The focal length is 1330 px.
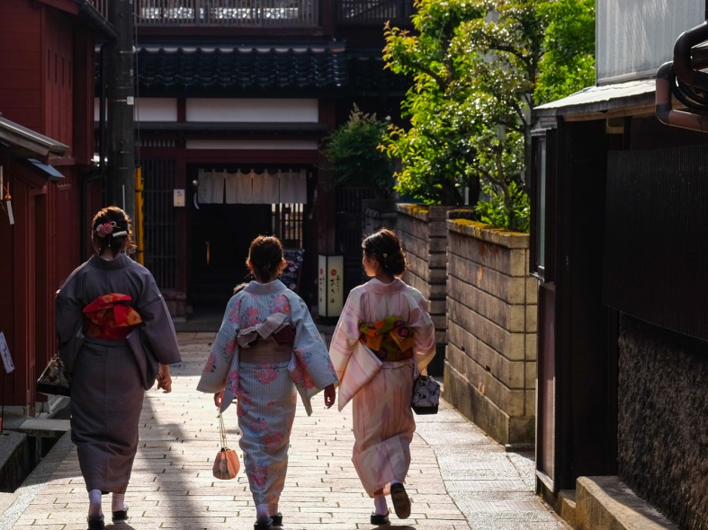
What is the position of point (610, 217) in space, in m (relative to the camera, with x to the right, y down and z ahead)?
(1.65, -0.30, 8.54)

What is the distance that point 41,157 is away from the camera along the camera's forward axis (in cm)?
1467

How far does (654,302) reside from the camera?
7594 millimetres

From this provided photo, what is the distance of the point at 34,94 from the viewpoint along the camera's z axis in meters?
16.3

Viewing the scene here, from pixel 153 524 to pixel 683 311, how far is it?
3732 millimetres

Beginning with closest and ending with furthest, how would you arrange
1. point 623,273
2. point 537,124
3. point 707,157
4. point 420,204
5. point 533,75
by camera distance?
point 707,157
point 623,273
point 537,124
point 533,75
point 420,204

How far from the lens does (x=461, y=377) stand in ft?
49.2

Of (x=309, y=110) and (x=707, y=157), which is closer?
(x=707, y=157)

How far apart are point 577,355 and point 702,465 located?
7.52 ft

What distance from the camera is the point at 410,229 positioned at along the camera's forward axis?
19014 millimetres

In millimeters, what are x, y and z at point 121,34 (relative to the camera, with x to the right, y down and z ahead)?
(-2894, -2877, 16569)

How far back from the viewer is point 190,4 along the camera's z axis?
27.6 meters

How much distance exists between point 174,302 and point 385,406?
18.2 meters

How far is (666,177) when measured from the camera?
24.2ft

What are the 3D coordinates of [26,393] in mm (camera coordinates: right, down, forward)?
(-3771, 1476, 15306)

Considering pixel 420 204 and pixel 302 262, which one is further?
pixel 302 262

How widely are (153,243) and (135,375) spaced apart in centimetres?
1835

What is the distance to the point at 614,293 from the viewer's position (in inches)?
334

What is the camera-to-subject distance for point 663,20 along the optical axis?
7.89 meters

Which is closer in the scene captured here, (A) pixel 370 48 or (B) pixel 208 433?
(B) pixel 208 433

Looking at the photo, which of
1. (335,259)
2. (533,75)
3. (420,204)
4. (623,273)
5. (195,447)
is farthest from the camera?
(335,259)

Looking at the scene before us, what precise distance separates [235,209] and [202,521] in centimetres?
1997

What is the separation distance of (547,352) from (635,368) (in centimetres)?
152
